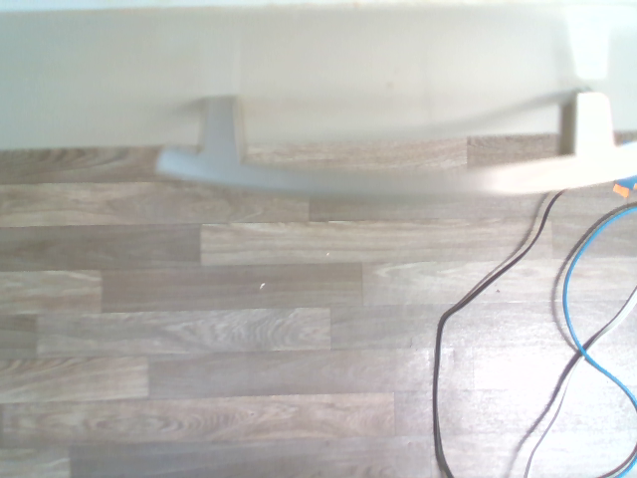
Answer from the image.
**Question:** i need the depth for the plank floor at (248, 339)
No need to be exact.
**Answer:** Approx. 91 cm

